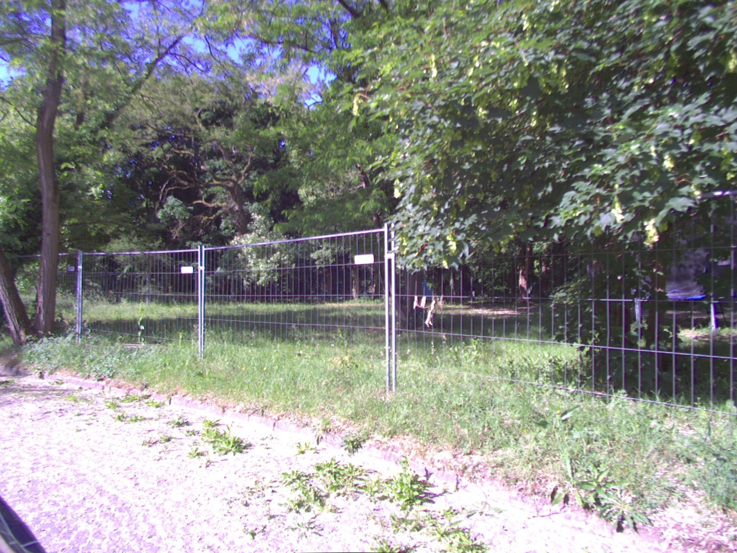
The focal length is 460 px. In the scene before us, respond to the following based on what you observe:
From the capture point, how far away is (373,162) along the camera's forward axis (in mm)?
3764

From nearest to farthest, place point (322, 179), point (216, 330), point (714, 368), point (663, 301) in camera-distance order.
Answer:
point (663, 301), point (714, 368), point (216, 330), point (322, 179)

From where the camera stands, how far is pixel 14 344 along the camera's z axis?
28.1ft

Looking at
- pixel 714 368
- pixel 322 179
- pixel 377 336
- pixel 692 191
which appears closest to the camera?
pixel 692 191

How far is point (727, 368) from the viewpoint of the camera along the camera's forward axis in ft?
18.3

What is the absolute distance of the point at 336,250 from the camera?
26223 millimetres

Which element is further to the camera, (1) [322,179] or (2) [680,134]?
(1) [322,179]

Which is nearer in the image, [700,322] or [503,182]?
[503,182]

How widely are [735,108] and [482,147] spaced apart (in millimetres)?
1532

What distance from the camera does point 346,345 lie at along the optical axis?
8.74m

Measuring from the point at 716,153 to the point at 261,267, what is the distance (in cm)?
2478

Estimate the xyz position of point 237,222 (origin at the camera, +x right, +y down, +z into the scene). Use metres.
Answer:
(-8.84, -3.52, 30.75)

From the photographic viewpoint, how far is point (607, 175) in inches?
115

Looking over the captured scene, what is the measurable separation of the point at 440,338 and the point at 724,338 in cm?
535

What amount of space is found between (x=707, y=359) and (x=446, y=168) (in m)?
5.30

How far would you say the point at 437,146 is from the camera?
3157mm

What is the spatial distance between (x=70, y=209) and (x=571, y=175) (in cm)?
1297

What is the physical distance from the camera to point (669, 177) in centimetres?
289

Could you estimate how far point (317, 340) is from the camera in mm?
9838

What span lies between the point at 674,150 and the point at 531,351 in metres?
5.78

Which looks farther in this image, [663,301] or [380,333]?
[380,333]

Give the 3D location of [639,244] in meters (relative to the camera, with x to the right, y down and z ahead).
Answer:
(2.75, -0.31, 4.73)

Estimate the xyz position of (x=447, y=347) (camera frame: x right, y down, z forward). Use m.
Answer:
(1.45, 1.27, 8.51)
